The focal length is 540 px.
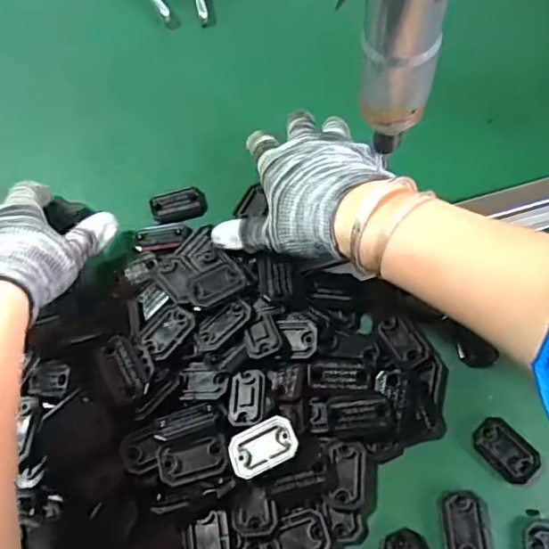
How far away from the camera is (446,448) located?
36.0cm

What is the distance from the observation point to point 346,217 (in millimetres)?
305

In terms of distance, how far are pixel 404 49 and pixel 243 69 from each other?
26.5 cm

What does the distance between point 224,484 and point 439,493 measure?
13.8 centimetres

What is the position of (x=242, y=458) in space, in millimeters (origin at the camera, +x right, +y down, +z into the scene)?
(-19, 113, 335)

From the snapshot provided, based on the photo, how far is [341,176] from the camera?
1.075 ft

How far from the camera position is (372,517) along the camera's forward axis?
34.5 cm

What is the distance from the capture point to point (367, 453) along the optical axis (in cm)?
35.4

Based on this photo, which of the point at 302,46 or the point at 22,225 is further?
the point at 302,46

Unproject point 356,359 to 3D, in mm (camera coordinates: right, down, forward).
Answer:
(56, 58, 372)

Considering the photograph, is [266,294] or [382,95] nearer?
[382,95]

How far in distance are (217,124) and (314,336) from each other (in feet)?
0.74

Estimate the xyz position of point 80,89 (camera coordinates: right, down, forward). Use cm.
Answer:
(-17.2, -16.4, 48.2)

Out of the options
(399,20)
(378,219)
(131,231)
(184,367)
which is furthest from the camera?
(131,231)

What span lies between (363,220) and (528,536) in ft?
0.71

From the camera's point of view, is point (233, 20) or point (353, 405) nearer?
point (353, 405)

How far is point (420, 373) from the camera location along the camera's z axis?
0.37 metres

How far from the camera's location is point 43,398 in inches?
14.15

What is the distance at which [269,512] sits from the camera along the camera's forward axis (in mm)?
332

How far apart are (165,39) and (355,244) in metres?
0.34

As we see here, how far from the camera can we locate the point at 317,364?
0.36 metres

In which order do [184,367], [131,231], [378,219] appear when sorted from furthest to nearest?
[131,231], [184,367], [378,219]

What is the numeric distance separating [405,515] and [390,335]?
0.379 ft
